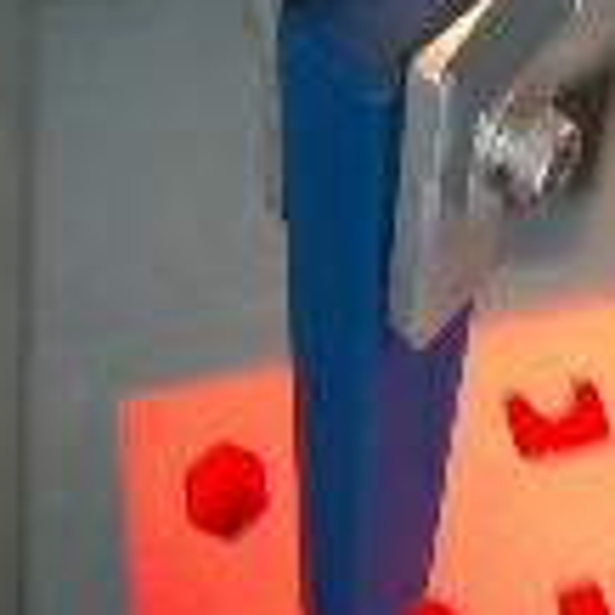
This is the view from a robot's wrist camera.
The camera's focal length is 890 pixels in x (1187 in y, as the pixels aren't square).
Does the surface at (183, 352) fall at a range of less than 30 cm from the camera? Nope.
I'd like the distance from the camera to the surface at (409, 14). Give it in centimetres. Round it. About 13 cm.
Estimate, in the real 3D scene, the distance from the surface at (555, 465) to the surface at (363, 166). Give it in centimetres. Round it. About 26 cm.
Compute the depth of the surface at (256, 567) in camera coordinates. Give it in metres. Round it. About 0.34 m.
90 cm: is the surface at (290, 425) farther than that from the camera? Nope.
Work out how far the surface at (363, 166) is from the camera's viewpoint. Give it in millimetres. About 126 mm.
